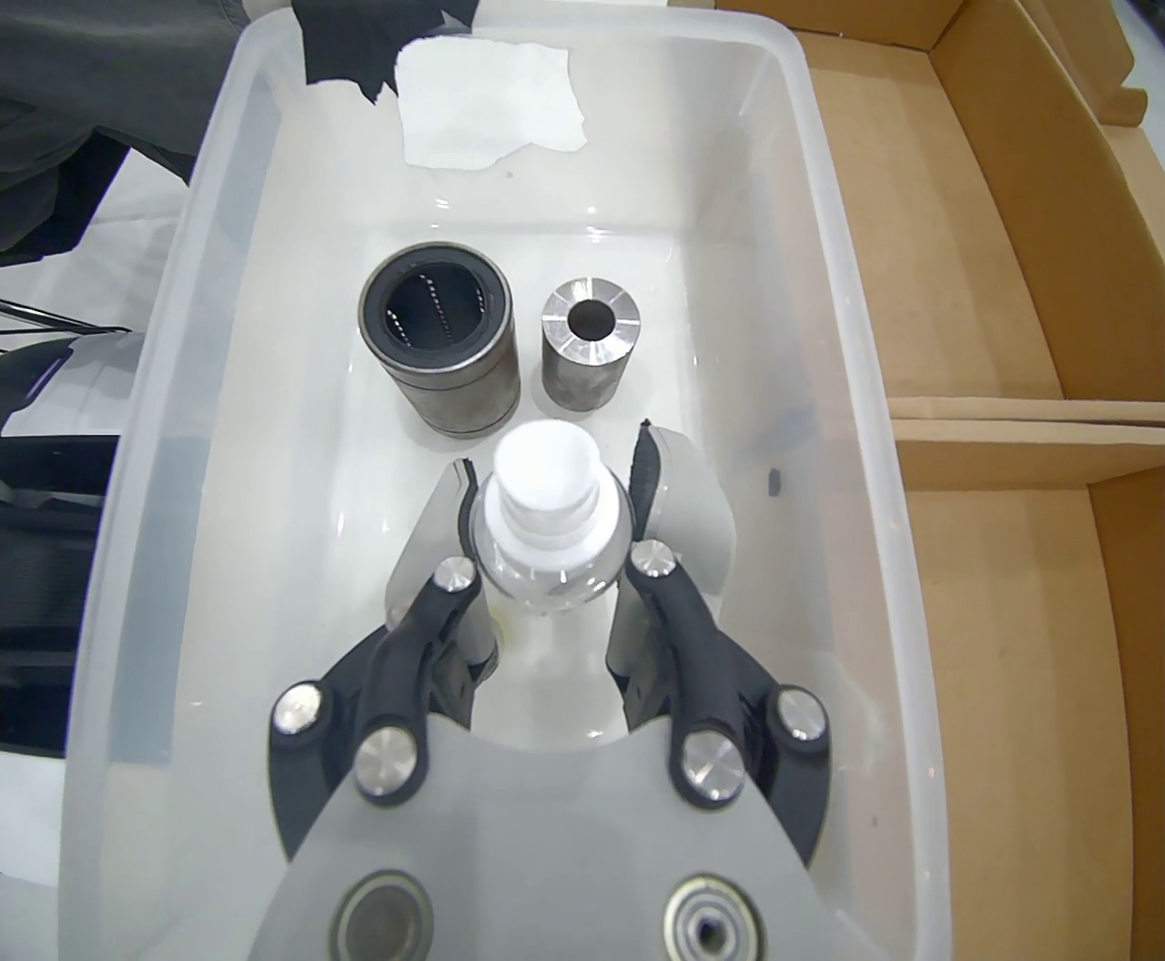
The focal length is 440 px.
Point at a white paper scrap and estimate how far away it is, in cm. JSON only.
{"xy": [493, 99], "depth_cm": 16.9}
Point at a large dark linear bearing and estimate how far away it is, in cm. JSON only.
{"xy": [441, 351], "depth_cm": 14.1}
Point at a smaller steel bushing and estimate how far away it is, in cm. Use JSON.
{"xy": [592, 339], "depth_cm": 17.9}
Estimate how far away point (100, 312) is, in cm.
82.5
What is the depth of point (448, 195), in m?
0.213
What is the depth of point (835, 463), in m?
0.120
